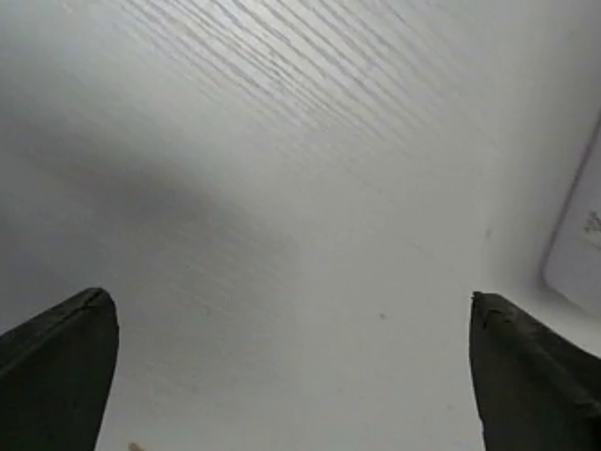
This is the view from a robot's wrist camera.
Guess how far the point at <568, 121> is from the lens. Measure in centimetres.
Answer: 27.5 cm
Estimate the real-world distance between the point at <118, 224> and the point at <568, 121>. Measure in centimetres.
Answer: 17.2 cm
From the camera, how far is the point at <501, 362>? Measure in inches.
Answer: 4.8 in
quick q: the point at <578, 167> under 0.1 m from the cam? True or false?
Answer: false
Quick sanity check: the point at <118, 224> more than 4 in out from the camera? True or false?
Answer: true
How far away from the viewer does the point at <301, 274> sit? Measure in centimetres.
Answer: 25.7 cm
